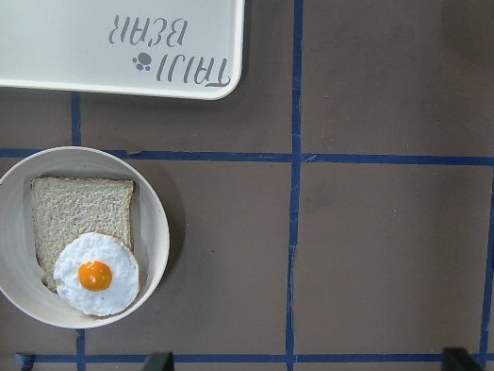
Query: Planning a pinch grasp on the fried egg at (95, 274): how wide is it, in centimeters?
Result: 9.1 cm
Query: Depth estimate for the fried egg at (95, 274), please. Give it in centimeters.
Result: 47.2 cm
